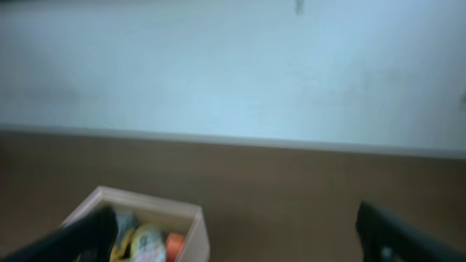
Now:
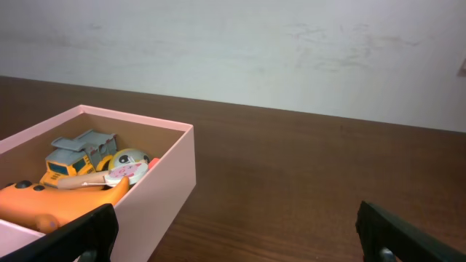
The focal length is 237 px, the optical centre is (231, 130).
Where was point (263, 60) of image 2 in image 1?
[264, 100]
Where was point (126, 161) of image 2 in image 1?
[146, 242]
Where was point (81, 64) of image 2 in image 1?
[92, 112]
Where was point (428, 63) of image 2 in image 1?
[427, 94]
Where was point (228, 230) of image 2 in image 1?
out of view
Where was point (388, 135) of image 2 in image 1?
[391, 167]
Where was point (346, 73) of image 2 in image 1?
[346, 108]
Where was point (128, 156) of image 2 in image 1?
[147, 236]
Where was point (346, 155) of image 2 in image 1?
[349, 199]
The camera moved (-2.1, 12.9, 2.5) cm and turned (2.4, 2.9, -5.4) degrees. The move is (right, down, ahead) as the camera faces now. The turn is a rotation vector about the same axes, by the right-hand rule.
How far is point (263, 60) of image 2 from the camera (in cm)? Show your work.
Match in image 1: (264, 100)
Lens distortion: small
Corrected for the turn = (264, 100) rotated by (-2.4, -2.9, 5.4) degrees = (254, 113)
Shift in y = 113 − 60 = 53 px
Pixels from centre = 113 − 130 = -17 px
Depth = (focal length × move down − pixels from centre × move ahead) ÷ shift = (237 × 12.9 − (-17) × 2.5) ÷ 53 = (3057.3 − (-42.5)) ÷ 53 = 3099.8 ÷ 53 = 58.5 cm
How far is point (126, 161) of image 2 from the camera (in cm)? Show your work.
Match in image 1: (146, 242)
Lens distortion: small
Corrected for the turn = (146, 242) rotated by (-2.4, -2.9, 5.4) degrees = (119, 247)
Shift in y = 247 − 161 = 86 px
Pixels from centre = 247 − 130 = 117 px
Depth = (focal length × move down − pixels from centre × move ahead) ÷ shift = (237 × 12.9 − 117 × 2.5) ÷ 86 = (3057.3 − 292.5) ÷ 86 = 2764.8 ÷ 86 = 32.1 cm
